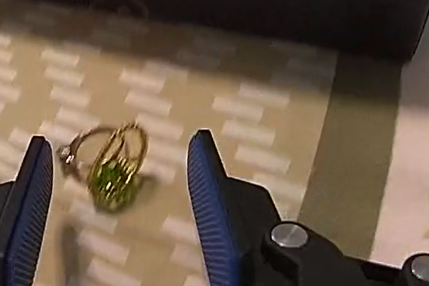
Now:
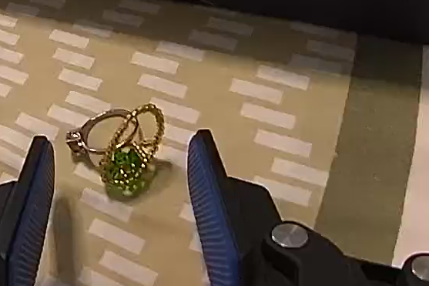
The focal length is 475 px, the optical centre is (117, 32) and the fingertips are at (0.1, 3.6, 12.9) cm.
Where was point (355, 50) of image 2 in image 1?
[335, 68]
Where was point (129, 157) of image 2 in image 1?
[115, 172]
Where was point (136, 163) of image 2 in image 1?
[121, 177]
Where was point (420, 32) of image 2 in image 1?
[399, 51]
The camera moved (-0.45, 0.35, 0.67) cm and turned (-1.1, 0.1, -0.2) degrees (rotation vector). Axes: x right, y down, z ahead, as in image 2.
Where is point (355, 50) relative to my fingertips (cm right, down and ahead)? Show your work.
Same point in image 1: (335, 68)
Lens distortion: too large to triangulate
Depth ≈ 13.6 cm
Right of the camera ≈ 7.5 cm
Down from the camera ≈ 0.6 cm
Offset = (right, down, depth) - fingertips = (7.5, 0.6, 13.6) - (0.1, 3.6, 12.9) = (7.4, -3.0, 0.7) cm
Between the fingers? no
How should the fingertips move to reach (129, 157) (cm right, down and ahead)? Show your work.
Same point in image 1: (115, 172)
Lens distortion: small
With the camera's turn undone = (115, 172) rotated by (1.1, -0.1, 0.2) degrees = (114, 162)
Shift in x = 114 - 129 = -15 px
Pixels from centre = 114 - 117 = -3 px
Depth = (focal length · move right - pixels from centre · move ahead) / shift = (475 · (-0.45) - (-3) · 0.67) / (-15) = (-213.75 - (-2.01)) / (-15) = -211.74 / (-15) = 14.1 cm
Right of the camera = (x - centre x) · depth / focal length = (129 - 117) · 14.1 / 475 = 0.4 cm
Down from the camera = (y - centre y) · depth / focal length = (157 - 32) · 14.1 / 475 = 3.7 cm
Offset = (right, down, depth) - fingertips = (0.4, 3.7, 14.1) - (0.1, 3.6, 12.9) = (0.3, 0.1, 1.2) cm
Between the fingers? maybe
